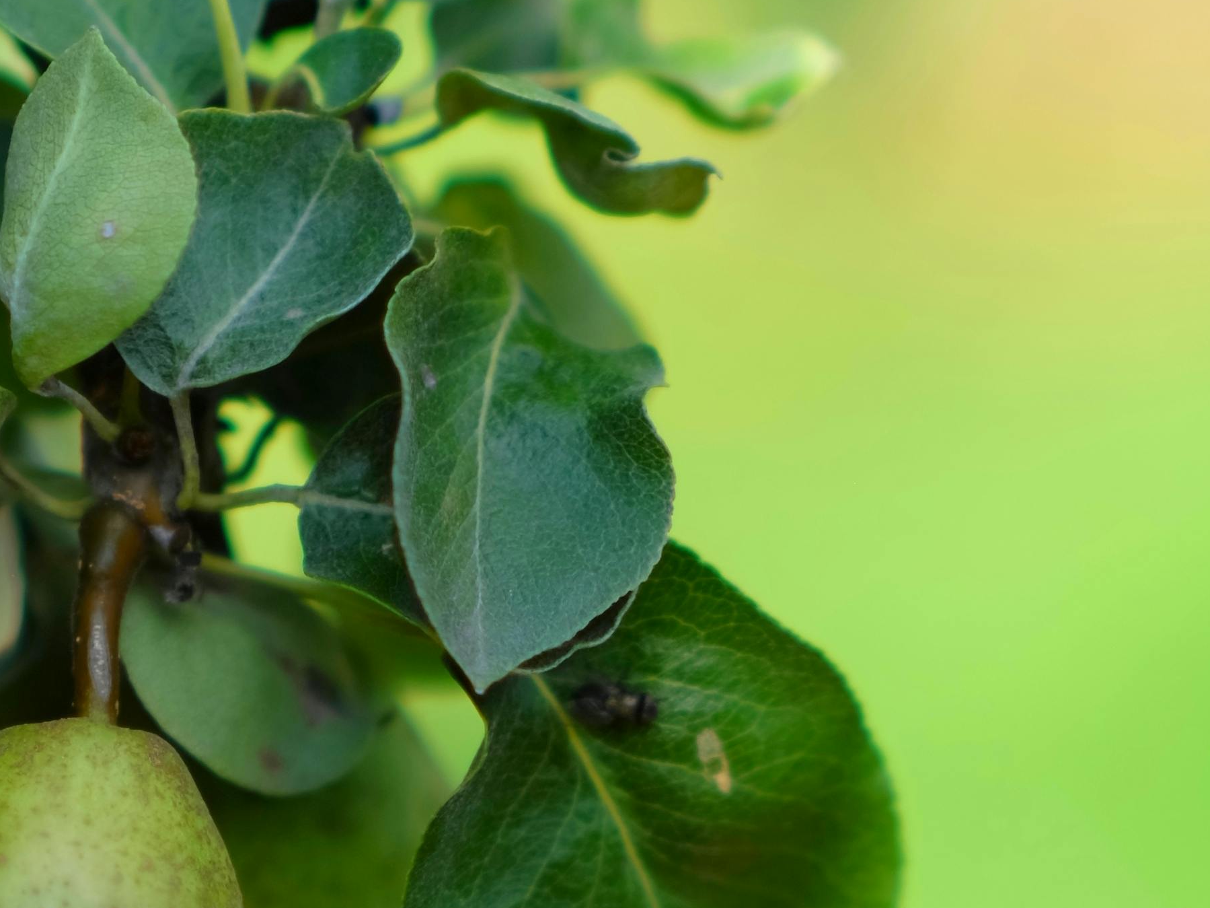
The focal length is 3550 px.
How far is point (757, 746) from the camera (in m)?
0.309
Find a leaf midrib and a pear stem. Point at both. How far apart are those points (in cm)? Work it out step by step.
Leaf midrib: at (647, 892), depth ≈ 31.8 cm
Pear stem: at (103, 606), depth ≈ 29.9 cm
Offset in the image plane ≈ 5.4 cm
Depth offset = 31.8 − 29.9 = 1.9 cm
Total distance = √(offset in the image plane² + depth offset²) = √(5.4² + 1.9²) = 5.7 cm
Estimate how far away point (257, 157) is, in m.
0.294
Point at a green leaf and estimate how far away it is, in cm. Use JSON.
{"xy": [652, 889], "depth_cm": 31.8}
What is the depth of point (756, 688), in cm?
30.6
